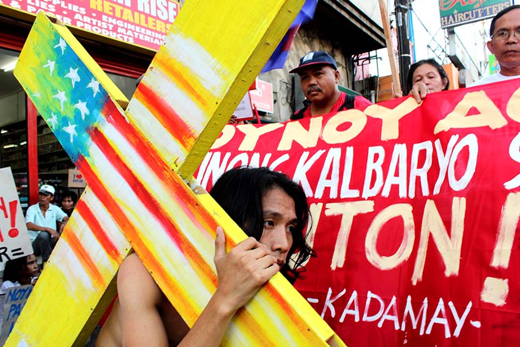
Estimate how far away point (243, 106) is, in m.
4.617
